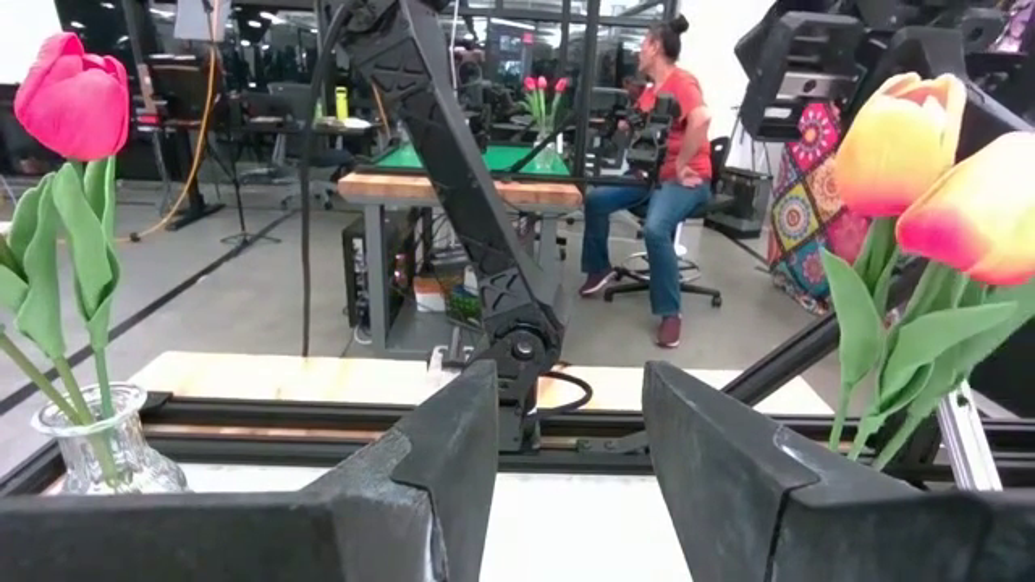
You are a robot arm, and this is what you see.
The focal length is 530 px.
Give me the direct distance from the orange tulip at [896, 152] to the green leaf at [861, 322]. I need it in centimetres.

7.3 centimetres

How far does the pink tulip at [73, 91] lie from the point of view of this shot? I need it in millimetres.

188 millimetres

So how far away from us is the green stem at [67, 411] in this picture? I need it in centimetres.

27.5 centimetres

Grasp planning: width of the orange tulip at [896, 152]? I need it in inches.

1.3 inches

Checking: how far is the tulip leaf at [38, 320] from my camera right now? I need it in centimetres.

23.7 centimetres

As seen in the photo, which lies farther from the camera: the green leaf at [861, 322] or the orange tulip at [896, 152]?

the green leaf

